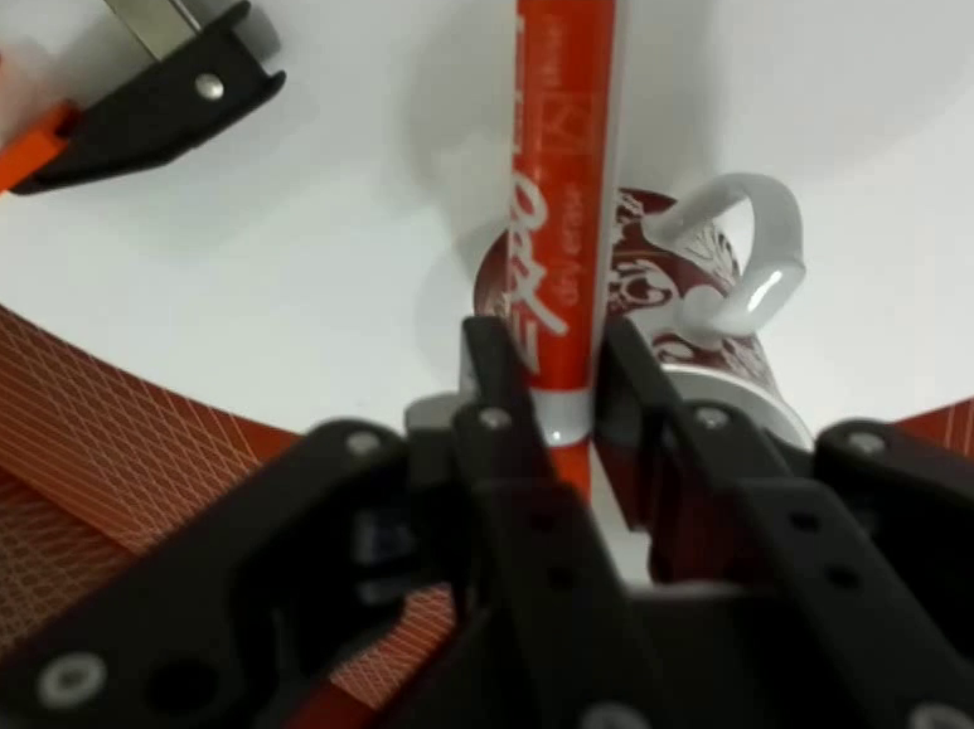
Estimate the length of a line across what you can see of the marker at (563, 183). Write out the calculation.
Actual span ≈ 1.5 cm
Edges: (513, 180), (609, 186)
Apparent span = √((609 - 513)² + (186 - 180)²) = 96 px
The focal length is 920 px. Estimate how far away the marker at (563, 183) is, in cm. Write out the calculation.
Depth = focal length × actual span / apparent span = 920 × 1.5 / 96 = 14.4 cm
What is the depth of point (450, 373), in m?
0.357
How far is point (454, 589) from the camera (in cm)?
12.2
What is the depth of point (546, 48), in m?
0.139
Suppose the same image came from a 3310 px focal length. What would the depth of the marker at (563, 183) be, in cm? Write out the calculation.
Depth = focal length × actual span / apparent span = 3310 × 1.5 / 96 = 51.7 cm
